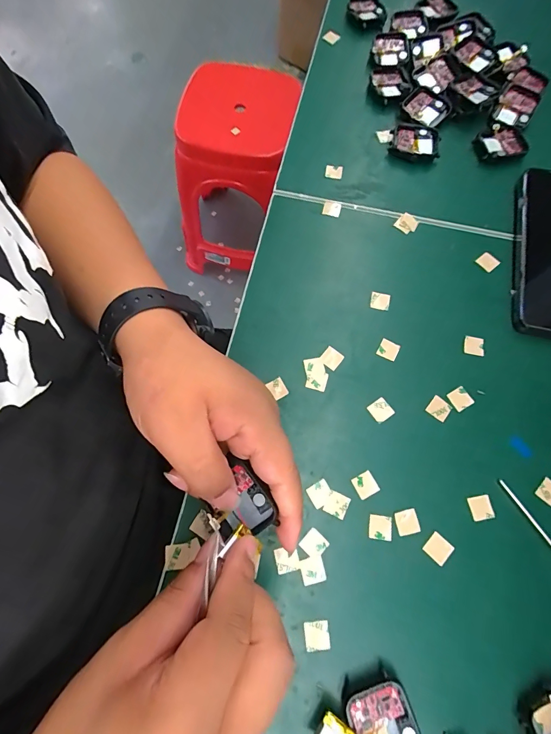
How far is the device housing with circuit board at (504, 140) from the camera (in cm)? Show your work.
Opposite edges: (473, 144), (528, 144)
True size ≈ 5.3 cm
Size in pixels = 528 − 473 = 55 px
Focal length ≈ 360 px
Depth = focal length × true size ÷ size in pixels = 360 × 5.3 ÷ 55 = 34.7 cm
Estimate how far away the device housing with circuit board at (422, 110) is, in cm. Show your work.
Opposite edges: (404, 99), (445, 118)
True size ≈ 4.5 cm
Size in pixels = √((445 − 404)² + (118 − 99)²) = 45 px
Depth = focal length × true size ÷ size in pixels = 360 × 4.5 ÷ 45 = 36.0 cm
